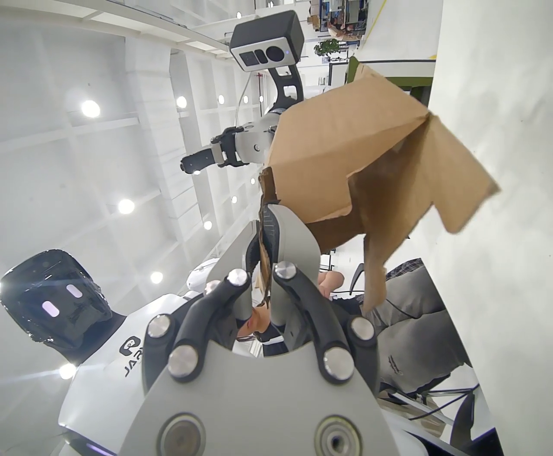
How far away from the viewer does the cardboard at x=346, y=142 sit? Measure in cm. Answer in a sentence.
I'd estimate 11 cm.
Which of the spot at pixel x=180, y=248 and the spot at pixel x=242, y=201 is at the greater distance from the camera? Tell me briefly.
The spot at pixel x=242, y=201, by depth.
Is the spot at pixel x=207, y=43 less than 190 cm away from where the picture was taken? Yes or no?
no
